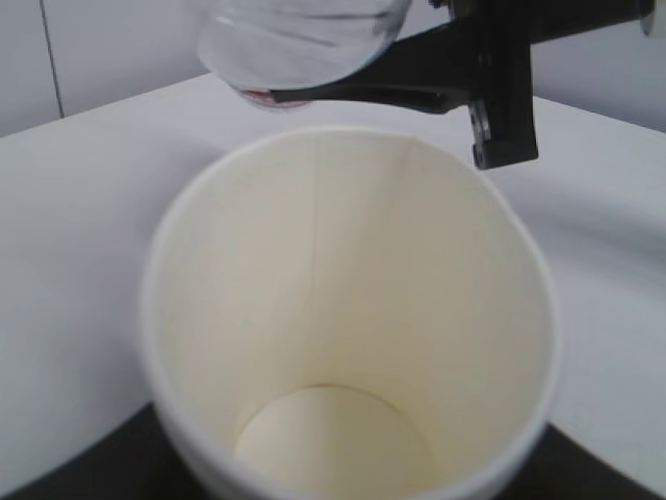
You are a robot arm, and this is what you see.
Prompt: Which sits in front relative to the camera, pixel (153, 197) or pixel (32, 84)?
Response: Should be pixel (153, 197).

Prompt: Camera distance of pixel (609, 232)?
Response: Somewhere near 34.7 centimetres.

Prompt: Depth reading at pixel (665, 253)?
Response: 33.3 centimetres from the camera.

Prompt: How much distance separates the camera from pixel (3, 375)?
Response: 19.5 centimetres, roughly.

Prompt: how much deeper in the frame is pixel (5, 142) than pixel (130, 411)
Response: Depth difference is 15.3 centimetres.

